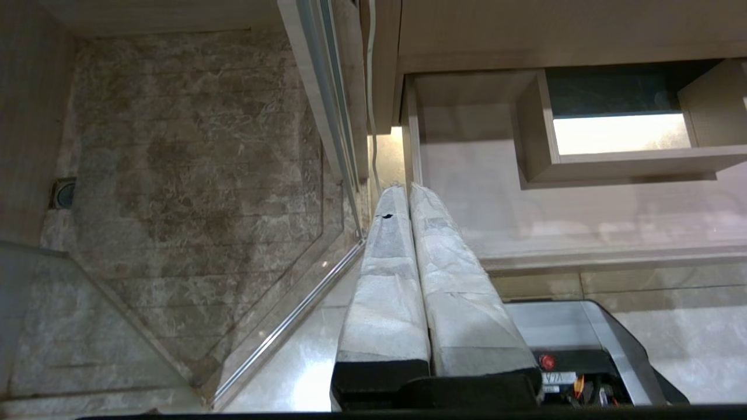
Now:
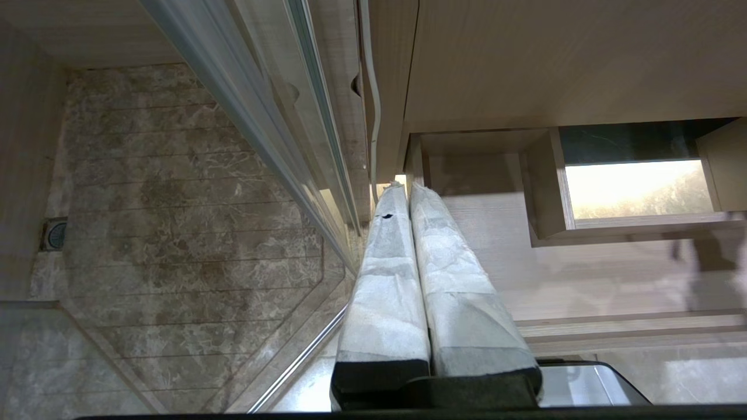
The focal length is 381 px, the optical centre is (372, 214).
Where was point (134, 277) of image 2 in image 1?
[140, 233]
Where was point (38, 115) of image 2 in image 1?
[48, 79]
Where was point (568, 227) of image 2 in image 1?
[554, 162]
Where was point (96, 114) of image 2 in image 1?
[104, 80]
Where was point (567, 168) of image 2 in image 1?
[554, 115]
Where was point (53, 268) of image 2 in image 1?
[62, 225]
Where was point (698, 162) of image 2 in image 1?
[680, 114]
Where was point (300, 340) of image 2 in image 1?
[301, 289]
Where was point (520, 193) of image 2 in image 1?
[510, 140]
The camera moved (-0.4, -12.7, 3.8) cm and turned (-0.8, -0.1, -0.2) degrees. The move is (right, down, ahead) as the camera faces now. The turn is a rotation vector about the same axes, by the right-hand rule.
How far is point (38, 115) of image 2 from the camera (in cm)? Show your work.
Match in image 1: (48, 79)
Lens distortion: small
With the camera's turn undone = (48, 79) rotated by (0.8, 0.1, 0.2) degrees = (48, 72)
Shift in y = 72 − 115 = -43 px
Pixels from centre = 72 − 214 = -142 px
Depth = (focal length × move down − pixels from centre × move ahead) ÷ shift = (381 × (-12.7) − (-142) × 3.8) ÷ (-43) = (-4838.7 − (-539.6)) ÷ (-43) = -4299.1 ÷ (-43) = 100.0 cm
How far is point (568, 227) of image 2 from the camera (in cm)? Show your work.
Match in image 1: (554, 162)
Lens distortion: small
With the camera's turn undone = (554, 162) rotated by (0.8, 0.1, 0.2) degrees = (555, 157)
Shift in y = 157 − 227 = -70 px
Pixels from centre = 157 − 214 = -57 px
Depth = (focal length × move down − pixels from centre × move ahead) ÷ shift = (381 × (-12.7) − (-57) × 3.8) ÷ (-70) = (-4838.7 − (-216.6)) ÷ (-70) = -4622.1 ÷ (-70) = 66.0 cm
